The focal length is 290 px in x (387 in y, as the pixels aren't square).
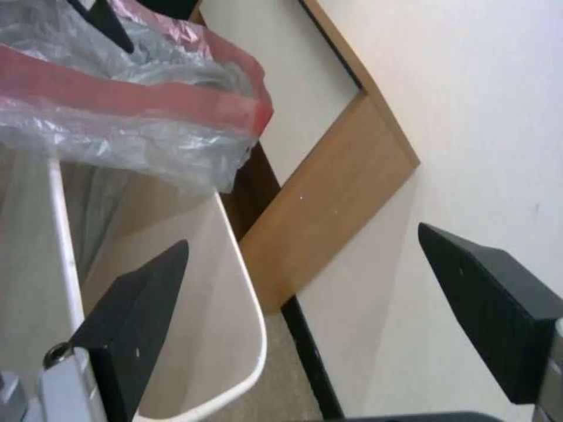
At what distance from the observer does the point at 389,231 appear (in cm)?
66.1

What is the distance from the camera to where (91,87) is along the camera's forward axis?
18.8 centimetres

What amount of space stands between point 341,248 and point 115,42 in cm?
59.4

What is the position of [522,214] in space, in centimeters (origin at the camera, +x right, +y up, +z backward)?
(44.7, -0.2, -52.3)

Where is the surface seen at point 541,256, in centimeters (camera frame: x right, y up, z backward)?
(46.4, -5.8, -50.3)

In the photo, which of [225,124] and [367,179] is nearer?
[225,124]

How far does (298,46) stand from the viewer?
16.79 inches

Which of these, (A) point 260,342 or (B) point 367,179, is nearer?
(A) point 260,342

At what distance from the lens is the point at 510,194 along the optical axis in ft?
1.759

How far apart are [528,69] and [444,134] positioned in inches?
6.32

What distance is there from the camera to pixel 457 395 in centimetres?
55.8

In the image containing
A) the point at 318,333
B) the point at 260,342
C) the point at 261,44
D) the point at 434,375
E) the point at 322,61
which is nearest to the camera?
the point at 260,342

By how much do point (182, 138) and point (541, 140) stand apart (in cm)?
62.5

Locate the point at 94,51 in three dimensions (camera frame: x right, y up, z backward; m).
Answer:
(-0.168, 0.109, -0.254)

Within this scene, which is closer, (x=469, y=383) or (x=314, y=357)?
(x=469, y=383)

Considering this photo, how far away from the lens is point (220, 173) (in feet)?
0.965

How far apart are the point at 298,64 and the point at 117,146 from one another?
0.290 m

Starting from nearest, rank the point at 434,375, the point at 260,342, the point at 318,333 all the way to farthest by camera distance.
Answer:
1. the point at 260,342
2. the point at 434,375
3. the point at 318,333

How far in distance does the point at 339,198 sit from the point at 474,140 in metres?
0.308

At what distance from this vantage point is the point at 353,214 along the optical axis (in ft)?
2.027

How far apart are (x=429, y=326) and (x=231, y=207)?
504 millimetres

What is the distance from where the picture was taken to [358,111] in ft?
1.221

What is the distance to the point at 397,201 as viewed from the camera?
0.658m
